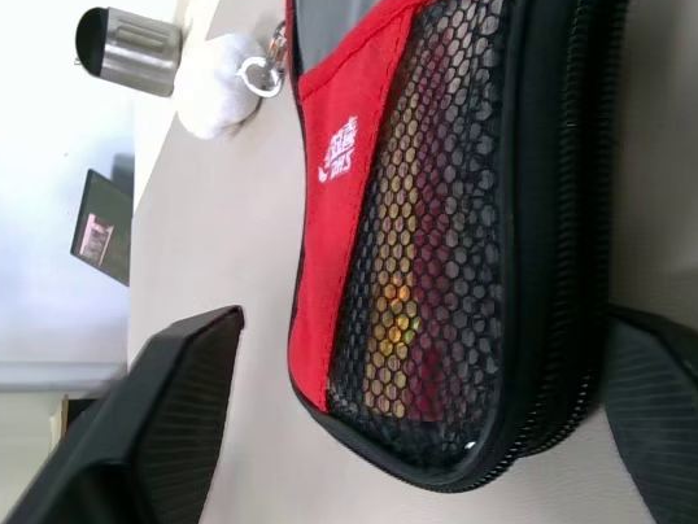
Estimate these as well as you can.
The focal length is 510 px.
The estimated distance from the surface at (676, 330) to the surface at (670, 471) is 2.1 cm.
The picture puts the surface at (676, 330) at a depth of 7.7 cm.
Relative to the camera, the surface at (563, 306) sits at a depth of 8.8 cm.
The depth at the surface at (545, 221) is 8.8 cm.
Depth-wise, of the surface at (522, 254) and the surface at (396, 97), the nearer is the surface at (522, 254).
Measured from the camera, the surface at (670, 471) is 7.3 cm away.
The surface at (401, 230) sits 12.7 cm from the camera.
